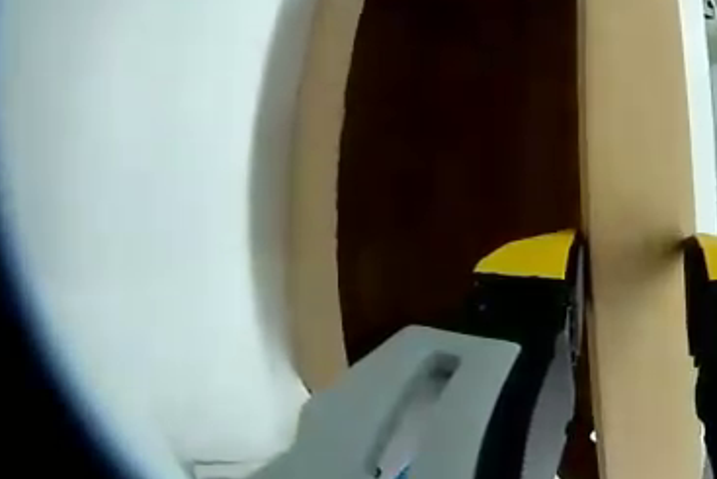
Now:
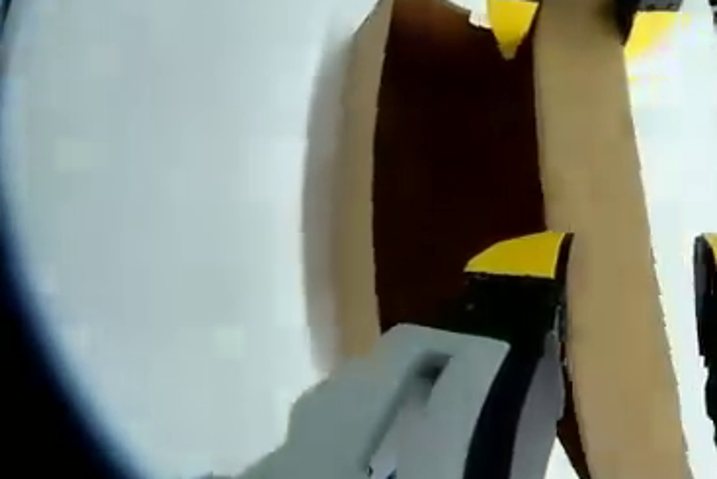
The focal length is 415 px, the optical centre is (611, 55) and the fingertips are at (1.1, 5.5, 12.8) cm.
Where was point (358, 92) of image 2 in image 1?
[334, 14]
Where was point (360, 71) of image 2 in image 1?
out of view
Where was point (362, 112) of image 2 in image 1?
[335, 41]
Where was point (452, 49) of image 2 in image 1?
out of view
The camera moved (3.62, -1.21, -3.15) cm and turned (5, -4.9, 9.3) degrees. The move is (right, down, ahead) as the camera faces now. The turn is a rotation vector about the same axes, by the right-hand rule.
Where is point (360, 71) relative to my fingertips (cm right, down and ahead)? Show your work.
In image 1: out of view, so can't triangulate
Depth ≈ 25.7 cm
Right of the camera ≈ -18.0 cm
Down from the camera ≈ 1.1 cm
Offset = (right, down, depth) - fingertips = (-18.0, 1.1, 25.7) - (1.1, 5.5, 12.8) = (-19.1, -4.4, 12.9) cm
Between the fingers? no
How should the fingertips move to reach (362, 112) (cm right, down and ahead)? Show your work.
In image 1: (335, 41)
Lens distortion: too large to triangulate
Depth ≈ 22.7 cm
Right of the camera ≈ -15.8 cm
Down from the camera ≈ 3.6 cm
Offset = (right, down, depth) - fingertips = (-15.8, 3.6, 22.7) - (1.1, 5.5, 12.8) = (-16.9, -1.9, 9.9) cm
Between the fingers? no
